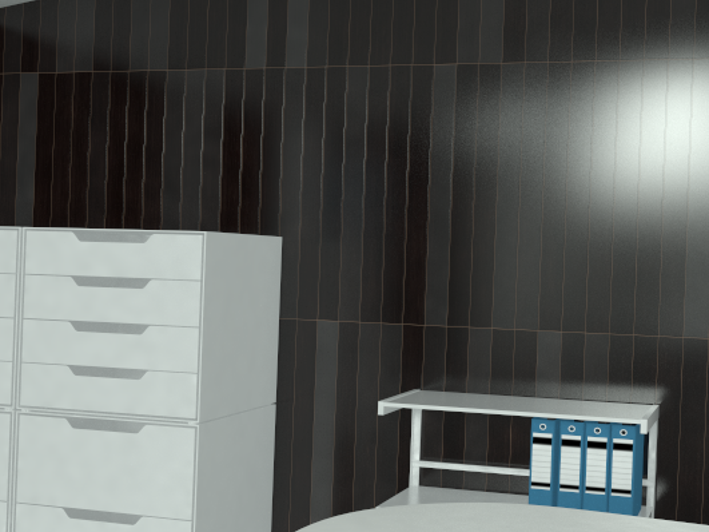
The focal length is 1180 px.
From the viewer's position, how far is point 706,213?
12.0 feet

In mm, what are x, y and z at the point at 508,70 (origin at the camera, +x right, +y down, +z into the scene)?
(507, -645, 3887)

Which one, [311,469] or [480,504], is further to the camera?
[311,469]

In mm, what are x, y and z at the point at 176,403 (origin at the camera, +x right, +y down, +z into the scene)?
(-536, 414, 3607)

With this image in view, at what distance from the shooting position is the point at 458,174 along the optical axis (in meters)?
3.93

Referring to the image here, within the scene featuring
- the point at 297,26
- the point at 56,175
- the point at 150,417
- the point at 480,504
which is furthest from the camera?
the point at 56,175

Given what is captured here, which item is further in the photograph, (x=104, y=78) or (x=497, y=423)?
(x=104, y=78)

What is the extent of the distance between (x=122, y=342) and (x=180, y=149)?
35.3 inches

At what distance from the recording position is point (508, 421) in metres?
3.87

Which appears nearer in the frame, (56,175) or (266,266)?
(266,266)

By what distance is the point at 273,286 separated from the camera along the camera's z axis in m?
4.07

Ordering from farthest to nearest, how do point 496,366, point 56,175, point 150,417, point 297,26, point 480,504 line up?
1. point 56,175
2. point 297,26
3. point 496,366
4. point 150,417
5. point 480,504

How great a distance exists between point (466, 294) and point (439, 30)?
2.93 feet

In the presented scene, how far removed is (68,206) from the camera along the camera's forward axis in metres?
4.42

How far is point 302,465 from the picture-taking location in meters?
4.12

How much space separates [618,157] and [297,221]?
112 centimetres

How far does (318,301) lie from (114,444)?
2.80 feet

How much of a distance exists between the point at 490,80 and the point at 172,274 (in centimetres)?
122

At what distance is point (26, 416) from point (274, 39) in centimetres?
153

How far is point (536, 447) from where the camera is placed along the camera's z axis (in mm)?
3506

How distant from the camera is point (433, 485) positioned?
3.97 metres

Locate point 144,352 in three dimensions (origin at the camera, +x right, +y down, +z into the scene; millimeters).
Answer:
(-639, 263, 3640)

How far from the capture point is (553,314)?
3.82 m
